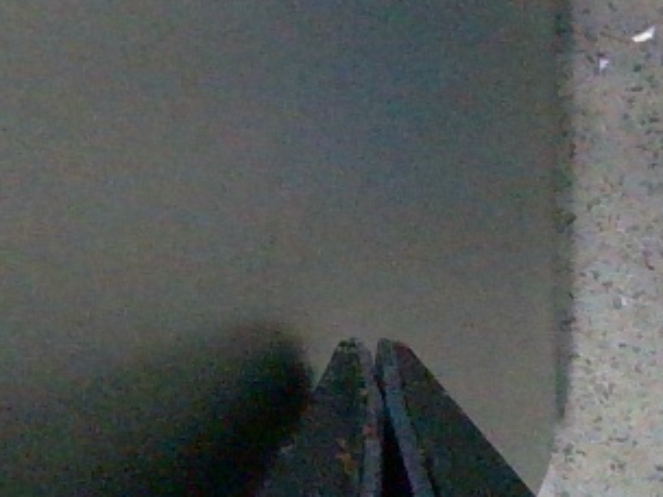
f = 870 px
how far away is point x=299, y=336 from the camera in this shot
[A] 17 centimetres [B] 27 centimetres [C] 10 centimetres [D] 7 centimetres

C

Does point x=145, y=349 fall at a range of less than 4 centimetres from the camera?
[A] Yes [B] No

B

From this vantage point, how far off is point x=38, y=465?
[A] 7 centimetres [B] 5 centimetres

A

